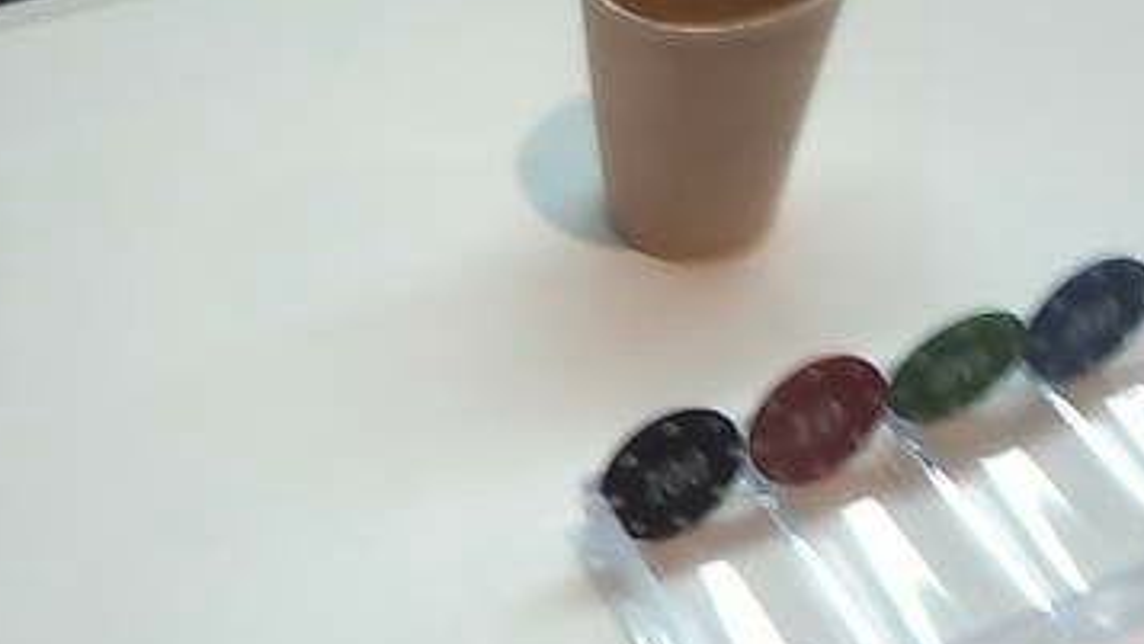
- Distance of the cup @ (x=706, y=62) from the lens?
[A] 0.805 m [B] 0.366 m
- B
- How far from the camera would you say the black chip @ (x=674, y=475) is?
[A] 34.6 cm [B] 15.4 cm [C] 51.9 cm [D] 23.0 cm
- A
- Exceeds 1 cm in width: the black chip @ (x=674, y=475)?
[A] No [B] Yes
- B
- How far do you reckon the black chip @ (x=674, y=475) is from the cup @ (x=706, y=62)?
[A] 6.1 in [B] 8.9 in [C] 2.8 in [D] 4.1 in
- D
